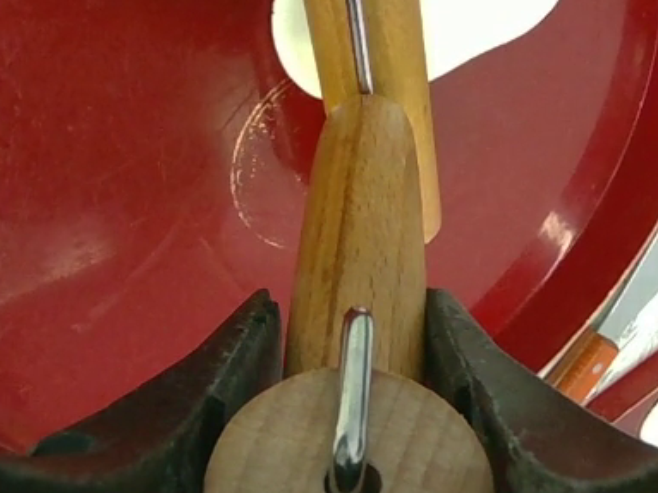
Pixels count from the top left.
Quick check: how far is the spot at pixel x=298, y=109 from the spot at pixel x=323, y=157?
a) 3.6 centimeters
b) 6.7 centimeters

b

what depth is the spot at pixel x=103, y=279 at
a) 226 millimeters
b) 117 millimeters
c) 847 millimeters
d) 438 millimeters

a

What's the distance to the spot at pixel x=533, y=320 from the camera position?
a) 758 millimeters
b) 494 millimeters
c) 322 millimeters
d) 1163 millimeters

c

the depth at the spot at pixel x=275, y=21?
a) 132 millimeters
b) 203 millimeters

b

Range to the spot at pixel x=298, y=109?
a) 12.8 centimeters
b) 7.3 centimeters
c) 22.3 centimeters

c

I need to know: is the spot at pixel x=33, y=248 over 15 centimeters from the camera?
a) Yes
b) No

a

